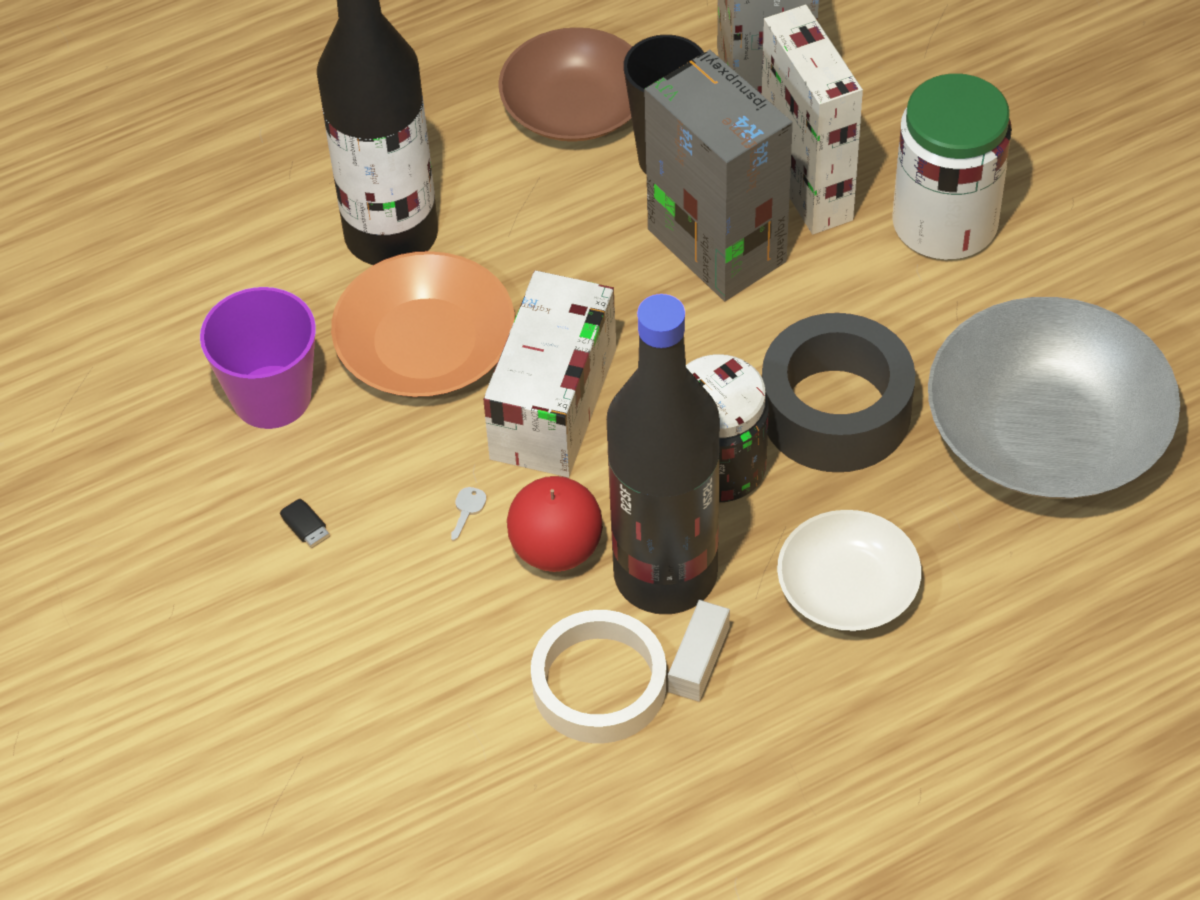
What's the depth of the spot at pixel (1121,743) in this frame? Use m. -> 1.85
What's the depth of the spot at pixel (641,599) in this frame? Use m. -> 1.91
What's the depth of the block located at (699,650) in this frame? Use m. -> 1.87
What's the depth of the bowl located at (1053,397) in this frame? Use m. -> 2.01
